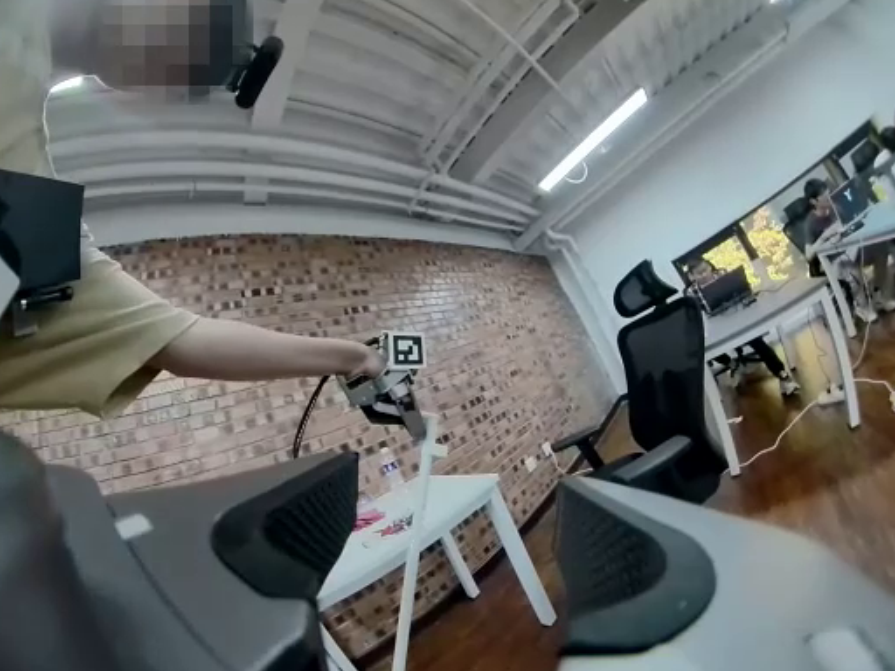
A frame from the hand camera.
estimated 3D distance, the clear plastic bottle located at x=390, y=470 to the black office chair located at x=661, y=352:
1.20 metres
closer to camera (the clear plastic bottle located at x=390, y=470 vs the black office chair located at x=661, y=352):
the black office chair
